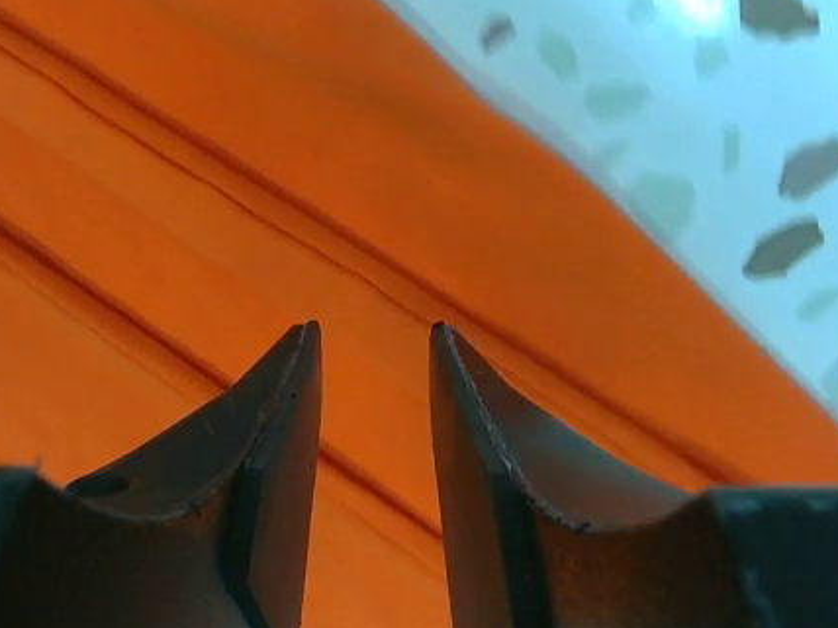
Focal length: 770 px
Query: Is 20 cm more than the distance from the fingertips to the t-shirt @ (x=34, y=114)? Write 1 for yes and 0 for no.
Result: 1
